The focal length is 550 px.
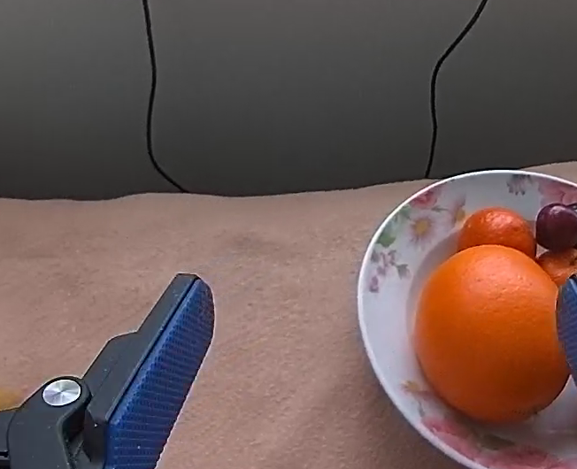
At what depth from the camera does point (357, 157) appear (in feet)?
1.59

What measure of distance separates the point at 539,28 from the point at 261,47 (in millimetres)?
239

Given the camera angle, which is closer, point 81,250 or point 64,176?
point 81,250

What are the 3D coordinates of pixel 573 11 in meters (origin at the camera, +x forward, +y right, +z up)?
(0.395, 0.245, 0.189)

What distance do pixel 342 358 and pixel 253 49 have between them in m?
0.25

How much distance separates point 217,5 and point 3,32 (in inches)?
6.80

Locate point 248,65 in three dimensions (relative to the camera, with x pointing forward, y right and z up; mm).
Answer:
(400, -33, 127)

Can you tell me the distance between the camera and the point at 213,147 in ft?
1.49

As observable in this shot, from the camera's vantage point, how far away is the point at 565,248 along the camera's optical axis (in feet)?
0.79

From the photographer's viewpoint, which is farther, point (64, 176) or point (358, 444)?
point (64, 176)

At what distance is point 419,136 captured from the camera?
477 millimetres

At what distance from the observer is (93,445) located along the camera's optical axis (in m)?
0.08

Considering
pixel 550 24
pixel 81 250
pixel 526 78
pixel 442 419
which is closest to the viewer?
pixel 442 419

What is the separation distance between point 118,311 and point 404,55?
0.29m

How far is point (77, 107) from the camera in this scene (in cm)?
41.1

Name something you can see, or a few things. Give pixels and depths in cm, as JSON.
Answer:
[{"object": "flowered white bowl", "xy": [388, 283], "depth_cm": 24.7}]

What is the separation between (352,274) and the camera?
0.28 metres

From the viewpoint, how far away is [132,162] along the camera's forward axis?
457 millimetres
